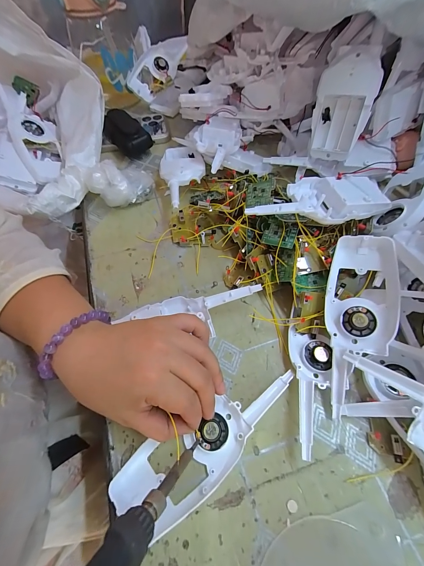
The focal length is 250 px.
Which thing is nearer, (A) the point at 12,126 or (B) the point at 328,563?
(B) the point at 328,563

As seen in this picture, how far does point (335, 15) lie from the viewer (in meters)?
0.236

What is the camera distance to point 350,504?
0.633 feet

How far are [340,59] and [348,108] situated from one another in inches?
2.00

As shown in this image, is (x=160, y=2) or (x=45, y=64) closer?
(x=45, y=64)

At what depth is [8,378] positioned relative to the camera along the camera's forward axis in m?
0.223

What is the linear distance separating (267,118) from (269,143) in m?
0.037

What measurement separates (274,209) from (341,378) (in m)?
0.166

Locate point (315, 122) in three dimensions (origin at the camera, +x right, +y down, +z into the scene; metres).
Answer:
(0.133, -0.205, 0.322)

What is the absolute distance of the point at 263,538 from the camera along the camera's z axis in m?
0.184

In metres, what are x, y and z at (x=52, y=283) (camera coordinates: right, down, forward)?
(-0.157, 0.000, 0.246)

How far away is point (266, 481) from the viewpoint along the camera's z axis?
20.1 centimetres

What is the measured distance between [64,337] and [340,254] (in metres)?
0.263

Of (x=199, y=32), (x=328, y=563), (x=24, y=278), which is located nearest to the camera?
(x=328, y=563)

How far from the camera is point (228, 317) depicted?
27.5 centimetres

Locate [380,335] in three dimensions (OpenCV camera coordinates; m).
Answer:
(0.151, 0.047, 0.226)

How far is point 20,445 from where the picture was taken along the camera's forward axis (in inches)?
7.93

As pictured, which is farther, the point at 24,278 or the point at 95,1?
the point at 95,1

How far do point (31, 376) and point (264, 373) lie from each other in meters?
0.231

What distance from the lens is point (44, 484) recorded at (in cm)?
20.8

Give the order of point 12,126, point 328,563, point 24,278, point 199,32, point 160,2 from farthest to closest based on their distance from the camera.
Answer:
point 160,2
point 199,32
point 12,126
point 24,278
point 328,563

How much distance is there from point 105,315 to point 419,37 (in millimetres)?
395

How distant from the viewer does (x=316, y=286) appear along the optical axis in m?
0.264
